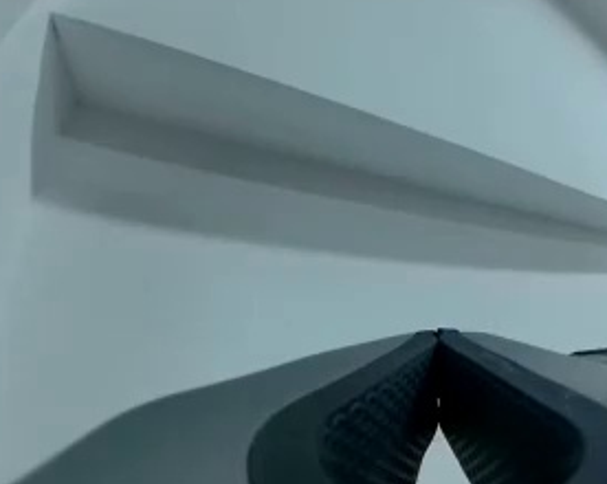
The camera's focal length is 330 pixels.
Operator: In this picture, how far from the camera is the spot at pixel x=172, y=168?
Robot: 18.4 in
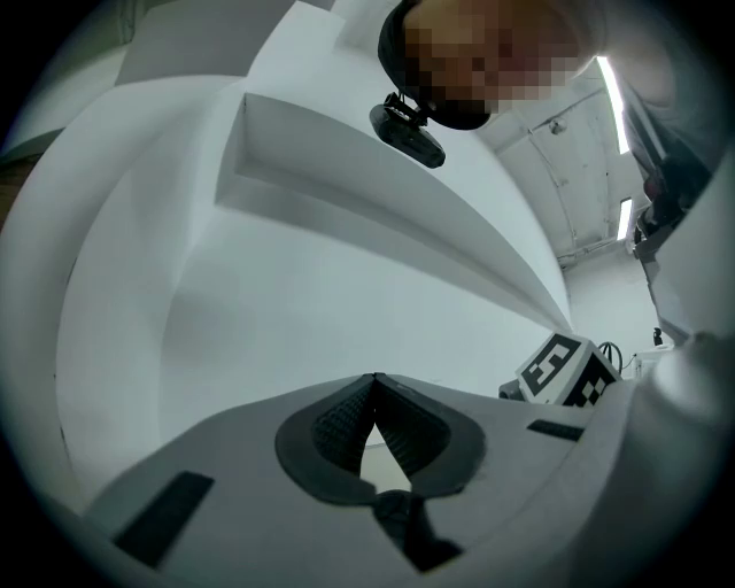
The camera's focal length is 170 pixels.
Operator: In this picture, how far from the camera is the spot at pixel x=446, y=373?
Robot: 17.1 in
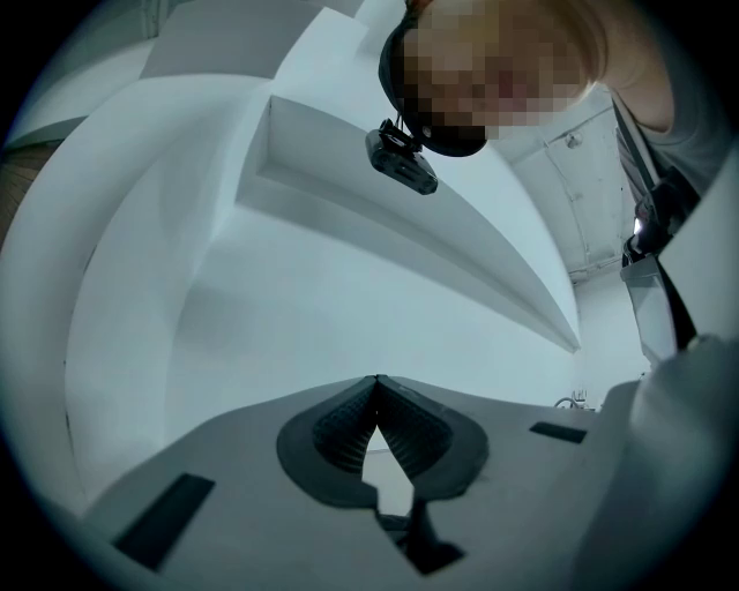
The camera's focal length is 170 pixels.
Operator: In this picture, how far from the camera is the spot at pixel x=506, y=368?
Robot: 23.2 in
